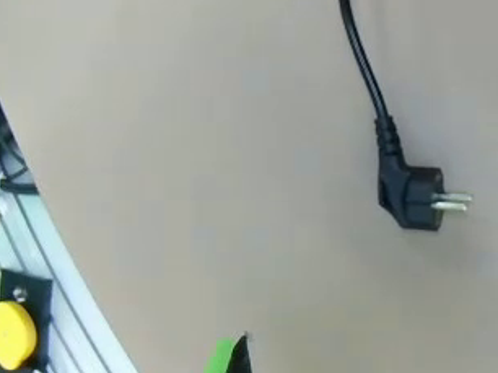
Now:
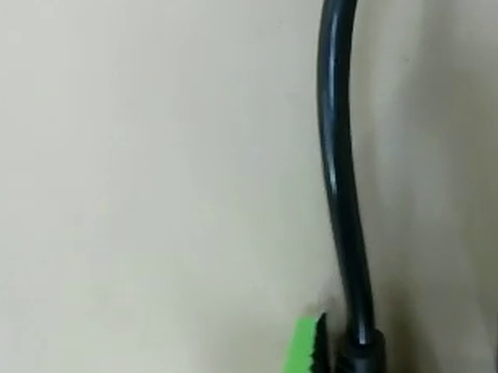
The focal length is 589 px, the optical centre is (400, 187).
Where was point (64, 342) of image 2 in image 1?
[234, 212]
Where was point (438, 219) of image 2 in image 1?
[402, 80]
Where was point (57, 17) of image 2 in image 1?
[213, 51]
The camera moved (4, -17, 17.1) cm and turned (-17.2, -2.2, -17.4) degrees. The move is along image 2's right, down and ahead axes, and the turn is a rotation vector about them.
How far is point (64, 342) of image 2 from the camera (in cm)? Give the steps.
Same point in image 1: (234, 212)
Lens distortion: too large to triangulate
Estimated depth ≈ 17.1 cm
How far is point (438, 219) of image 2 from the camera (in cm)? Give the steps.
Same point in image 1: (402, 80)
Lens distortion: small
Corrected for the turn = (402, 80) rotated by (17.2, 2.2, 17.4) degrees = (490, -107)
Parallax in y = -107 − 219 = -326 px
Pixels from centre = -107 − 187 = -294 px
Depth = (focal length × move down − pixels from centre × move ahead) / parallax = (589 × (-17) − (-294) × 17.1) / (-326) = (-10013 − (-5027.4)) / (-326) = -4985.6 / (-326) = 15.3 cm
